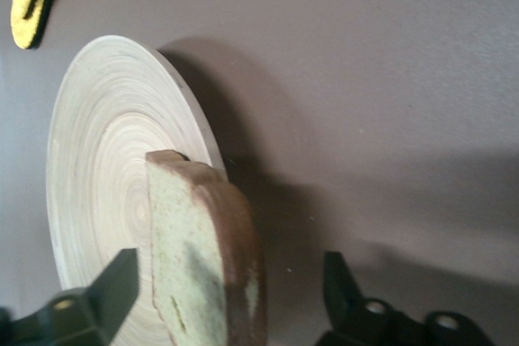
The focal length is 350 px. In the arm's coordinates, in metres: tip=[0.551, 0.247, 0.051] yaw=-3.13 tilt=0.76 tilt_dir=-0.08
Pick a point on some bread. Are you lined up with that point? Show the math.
Bread: pixel (192, 226)
Spot straight below the gripper: (233, 263)
Gap right in the image ≈ -0.017 m
Gap up in the image ≈ 0.017 m
Image right, in the arm's axes = (cos(yaw), sin(yaw)) = (cos(-3.13), sin(-3.13)) = (-1.000, -0.012)
Image up, in the arm's axes = (-sin(yaw), cos(yaw)) = (0.012, -1.000)
Move = gap right · image right + gap up · image up = -0.017 · (-1.000, -0.012) + 0.017 · (0.012, -1.000) = (0.017, -0.017) m
Target = tip + move = (0.551, 0.247) + (0.017, -0.017) = (0.568, 0.230) m
Length of the move = √(0.017² + (-0.017)²) = 0.024 m
Lined up (within 0.02 m)? 0.024 ≥ 0.02, so no
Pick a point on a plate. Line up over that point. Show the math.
Plate: pixel (101, 154)
Spot straight below the gripper: (233, 263)
Gap right in the image ≈ -0.231 m
Gap up in the image ≈ 0.036 m
Image right, in the arm's axes = (cos(yaw), sin(yaw)) = (cos(-3.13), sin(-3.13)) = (-1.000, -0.012)
Image up, in the arm's axes = (-sin(yaw), cos(yaw)) = (0.012, -1.000)
Move = gap right · image right + gap up · image up = -0.231 · (-1.000, -0.012) + 0.036 · (0.012, -1.000) = (0.231, -0.033) m
Target = tip + move = (0.551, 0.247) + (0.231, -0.033) = (0.782, 0.214) m
Length of the move = √(0.231² + (-0.033)²) = 0.233 m
Lined up before moving (within 0.02 m)? 0.233 ≥ 0.02, so no
